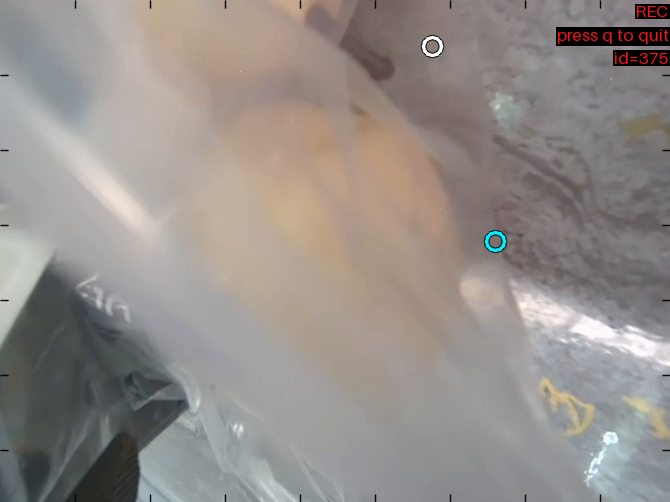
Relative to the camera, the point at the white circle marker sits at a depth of 12.0 centimeters.
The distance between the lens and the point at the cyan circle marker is 13.2 centimeters.
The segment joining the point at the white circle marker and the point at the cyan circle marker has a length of 5.4 centimeters.
